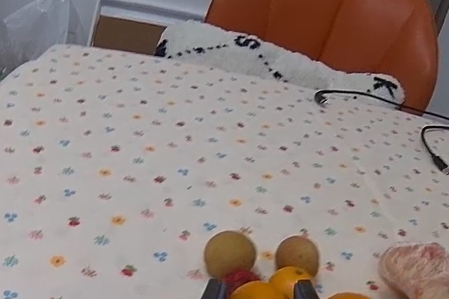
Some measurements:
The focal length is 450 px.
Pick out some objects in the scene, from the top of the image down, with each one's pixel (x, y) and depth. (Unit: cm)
white fluffy blanket: [195, 43]; 77.6 cm
brown round fruit: [297, 251]; 23.3 cm
brown round fruit: [226, 252]; 21.9 cm
red round fruit: [234, 280]; 20.7 cm

